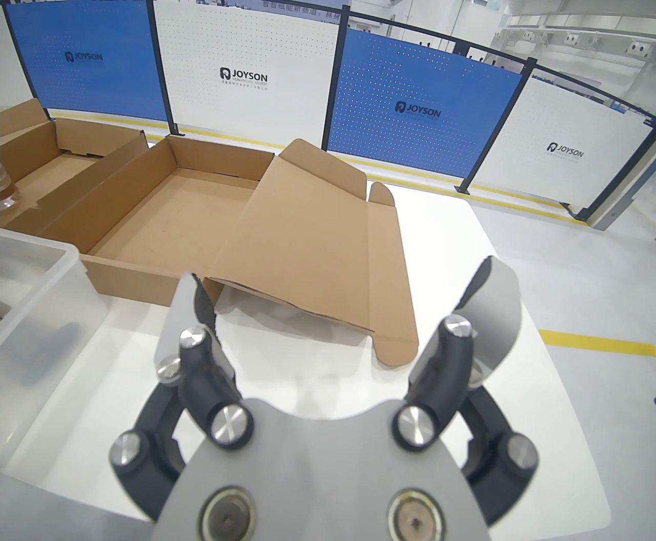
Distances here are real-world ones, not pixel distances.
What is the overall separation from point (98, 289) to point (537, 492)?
540 mm

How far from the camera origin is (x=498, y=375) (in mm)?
304

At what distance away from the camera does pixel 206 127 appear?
2316mm

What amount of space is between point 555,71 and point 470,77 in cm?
68.3

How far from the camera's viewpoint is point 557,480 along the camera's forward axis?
230 mm

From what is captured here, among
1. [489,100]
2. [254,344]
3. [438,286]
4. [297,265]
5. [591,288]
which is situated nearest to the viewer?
[254,344]

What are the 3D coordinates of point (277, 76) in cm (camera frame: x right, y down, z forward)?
(-40.8, -153.5, 197.4)

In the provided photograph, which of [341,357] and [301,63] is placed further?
[301,63]

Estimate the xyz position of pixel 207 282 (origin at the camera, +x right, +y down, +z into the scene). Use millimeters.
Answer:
(-130, 23, 265)

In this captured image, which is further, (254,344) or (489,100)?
(489,100)

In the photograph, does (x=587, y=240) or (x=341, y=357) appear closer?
(x=341, y=357)

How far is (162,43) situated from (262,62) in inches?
32.87

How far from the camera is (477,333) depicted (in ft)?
0.266

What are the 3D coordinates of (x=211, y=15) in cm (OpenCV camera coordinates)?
(-86.8, -186.1, 170.0)

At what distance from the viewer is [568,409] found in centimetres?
28.5

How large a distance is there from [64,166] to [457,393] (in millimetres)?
716

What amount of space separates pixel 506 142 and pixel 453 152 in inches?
17.77

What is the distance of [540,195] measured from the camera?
8.002 feet

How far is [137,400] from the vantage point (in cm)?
22.5

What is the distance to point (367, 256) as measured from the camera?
0.400 metres

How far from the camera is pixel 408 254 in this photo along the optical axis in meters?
0.431

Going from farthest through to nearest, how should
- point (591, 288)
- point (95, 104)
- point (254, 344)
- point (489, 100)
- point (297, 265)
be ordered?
point (95, 104)
point (489, 100)
point (591, 288)
point (297, 265)
point (254, 344)

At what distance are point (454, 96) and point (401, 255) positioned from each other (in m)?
2.238
